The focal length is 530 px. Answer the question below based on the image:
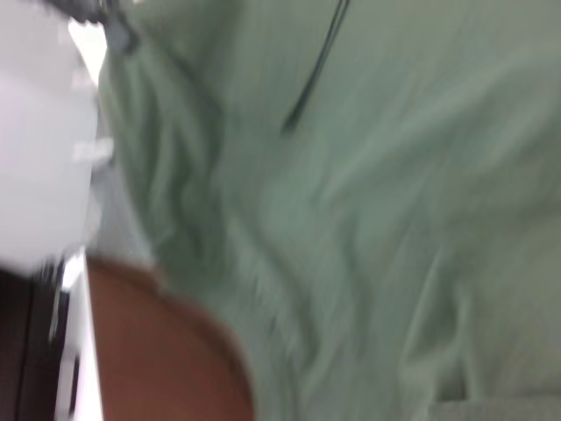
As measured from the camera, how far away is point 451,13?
298 mm
